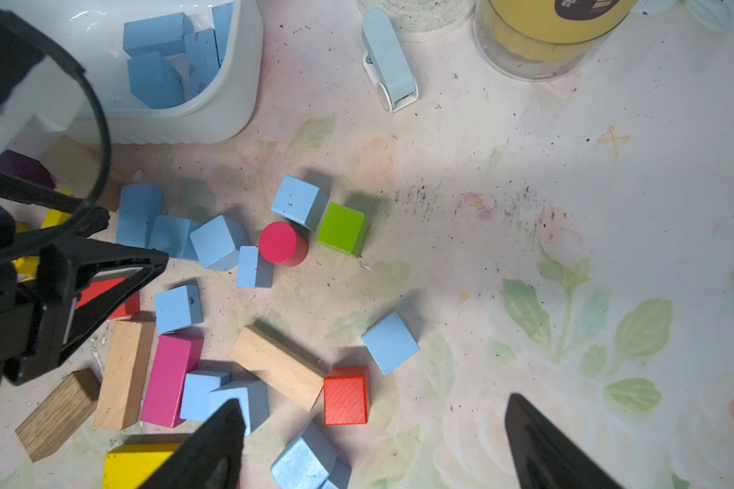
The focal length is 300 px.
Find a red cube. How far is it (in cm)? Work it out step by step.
Location: (346, 395)
Edges: (323, 396), (369, 395)
Apparent size = sqrt((369 - 323)^2 + (396 - 395)^2) = 46 px
Physical size: about 3.2 cm
Distance = focal length * physical size / apparent size = 300 * 3.2 / 46 = 20.9 cm
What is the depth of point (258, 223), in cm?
26.5
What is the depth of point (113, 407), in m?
0.23
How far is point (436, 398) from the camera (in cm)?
22.9
